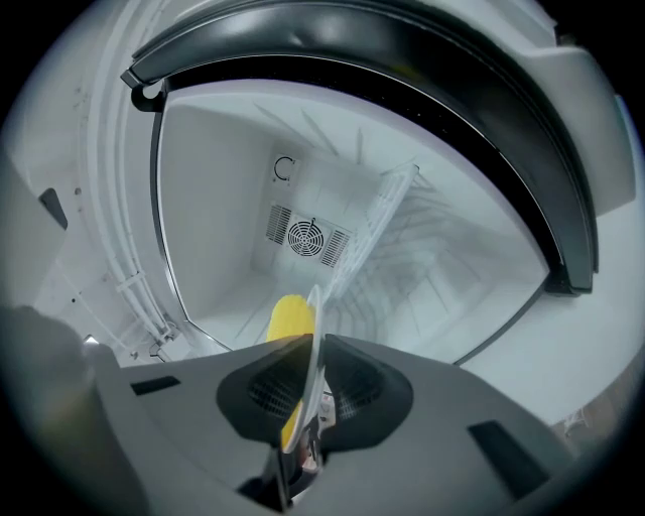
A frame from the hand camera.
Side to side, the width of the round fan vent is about 79 millimetres.
